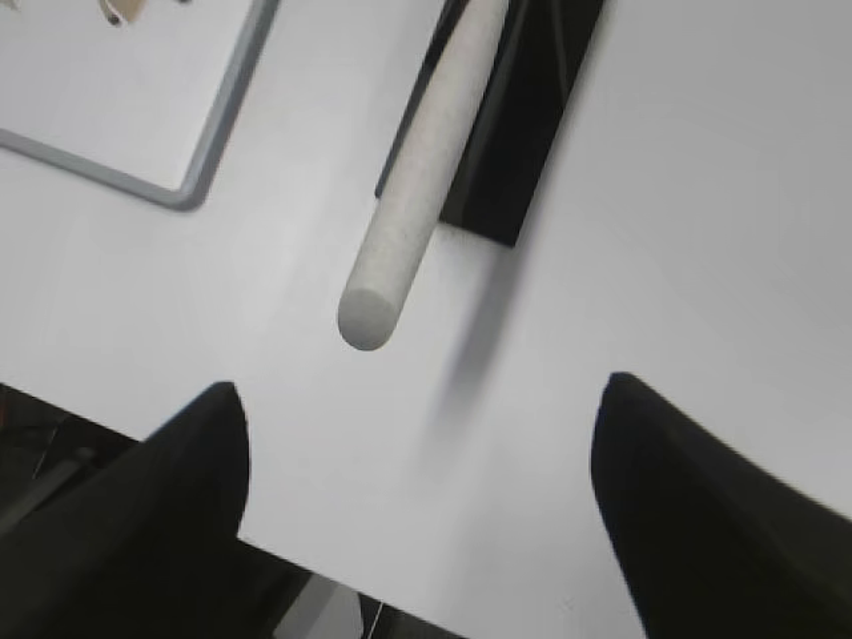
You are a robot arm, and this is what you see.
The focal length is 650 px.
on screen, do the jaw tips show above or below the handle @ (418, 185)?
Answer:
below
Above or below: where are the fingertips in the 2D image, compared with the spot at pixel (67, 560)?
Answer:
above
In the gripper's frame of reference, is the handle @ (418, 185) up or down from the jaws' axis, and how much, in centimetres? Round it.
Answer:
up: 2 centimetres
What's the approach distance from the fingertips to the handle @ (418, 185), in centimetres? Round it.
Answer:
~9 centimetres
